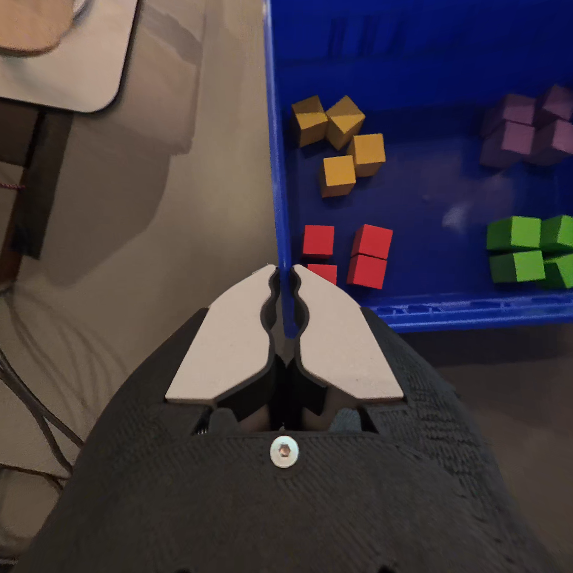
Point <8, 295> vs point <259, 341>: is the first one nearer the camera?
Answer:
Nope.
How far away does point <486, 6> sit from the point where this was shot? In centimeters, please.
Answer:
Around 16.2 centimeters.
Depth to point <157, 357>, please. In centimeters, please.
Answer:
Around 7.5 centimeters.
